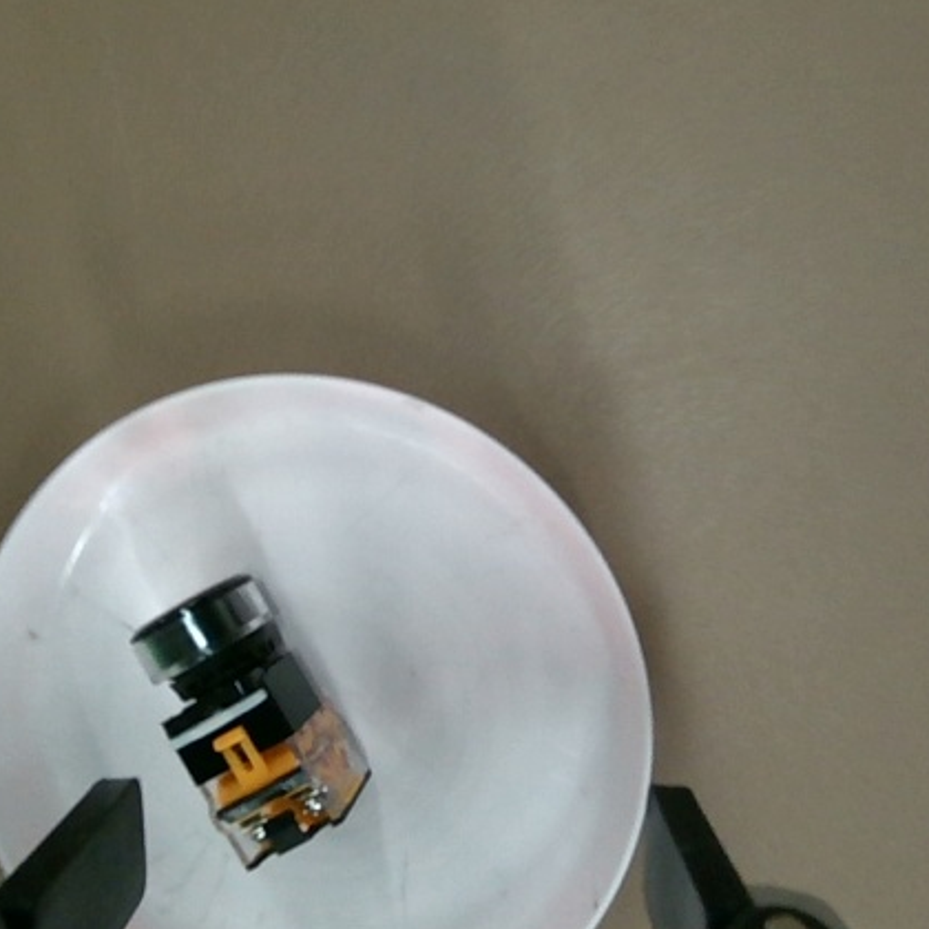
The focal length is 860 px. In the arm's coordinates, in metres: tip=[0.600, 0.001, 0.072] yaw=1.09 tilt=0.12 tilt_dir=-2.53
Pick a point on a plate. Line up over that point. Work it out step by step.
Plate: pixel (441, 589)
Going straight down, the gripper lands at: (444, 697)
Error right in the picture ≈ -0.001 m
Error up in the picture ≈ 0.030 m
Picture right, in the arm's axes = (cos(yaw), sin(yaw)) = (cos(1.09), sin(1.09)) = (0.462, 0.887)
Picture up, in the arm's axes = (-sin(yaw), cos(yaw)) = (-0.887, 0.462)
Move = error right · picture right + error up · picture up = -0.001 · (0.462, 0.887) + 0.030 · (-0.887, 0.462) = (-0.027, 0.013) m
Target = tip + move = (0.600, 0.001) + (-0.027, 0.013) = (0.573, 0.014) m
Length of the move = √((-0.027)² + 0.013²) = 0.030 m
Lined up before moving (within 0.02 m)? 0.030 ≥ 0.02, so no
